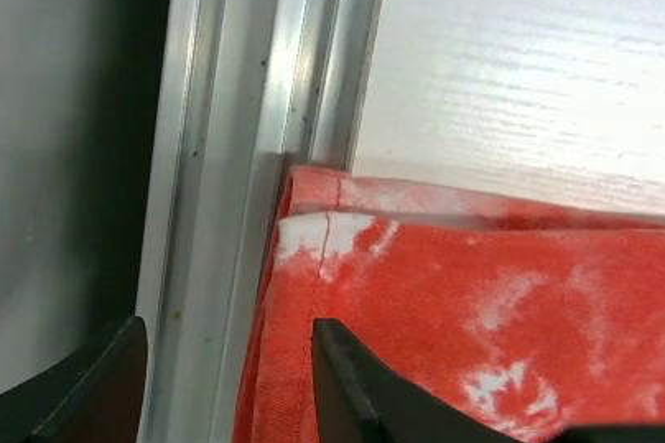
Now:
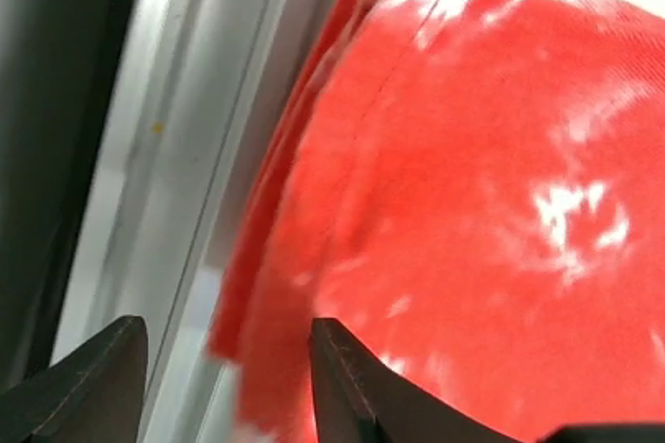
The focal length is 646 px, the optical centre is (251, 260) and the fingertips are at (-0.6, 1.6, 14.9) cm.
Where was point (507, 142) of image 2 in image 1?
[432, 340]
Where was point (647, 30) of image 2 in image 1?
[514, 236]
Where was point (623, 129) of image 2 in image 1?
[528, 313]
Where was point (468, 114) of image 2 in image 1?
[391, 323]
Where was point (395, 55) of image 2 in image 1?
[309, 291]
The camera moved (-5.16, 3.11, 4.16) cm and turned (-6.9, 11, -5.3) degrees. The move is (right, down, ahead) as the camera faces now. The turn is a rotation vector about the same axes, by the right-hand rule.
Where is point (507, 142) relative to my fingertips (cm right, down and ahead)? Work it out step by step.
Same point in image 1: (432, 340)
Lens distortion: small
Corrected for the turn = (432, 340) rotated by (6.9, -11, 5.3) degrees = (298, 270)
Parallax in x = 298 - 507 = -209 px
Pixels from centre = 298 - 251 = 47 px
Depth = (focal length · move right - pixels from centre · move ahead) / parallax = (646 · (-5.16) - 47 · 4.16) / (-209) = (-3333.36 - 195.52) / (-209) = -3528.88 / (-209) = 16.9 cm
Right of the camera = (x - centre x) · depth / focal length = (507 - 251) · 16.9 / 646 = 6.7 cm
Down from the camera = (y - centre y) · depth / focal length = (142 - 260) · 16.9 / 646 = -3.1 cm
Offset = (right, down, depth) - fingertips = (6.7, -3.1, 16.9) - (-0.6, 1.6, 14.9) = (7.3, -4.7, 2.0) cm
Between the fingers? no
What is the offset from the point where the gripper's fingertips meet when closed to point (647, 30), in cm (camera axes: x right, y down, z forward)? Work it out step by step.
Same point in image 1: (514, 236)
Lens distortion: small
Corrected for the turn = (514, 236) rotated by (6.9, -11, 5.3) degrees = (385, 179)
Parallax in x = 385 - 647 = -262 px
Pixels from centre = 385 - 251 = 134 px
Depth = (focal length · move right - pixels from centre · move ahead) / parallax = (646 · (-5.16) - 134 · 4.16) / (-262) = (-3333.36 - 557.44) / (-262) = -3890.8 / (-262) = 14.9 cm
Right of the camera ≈ 9.3 cm
Down from the camera ≈ -5.4 cm
Offset = (right, down, depth) - fingertips = (9.3, -5.4, 14.9) - (-0.6, 1.6, 14.9) = (9.9, -7.0, 0.0) cm
Between the fingers? no
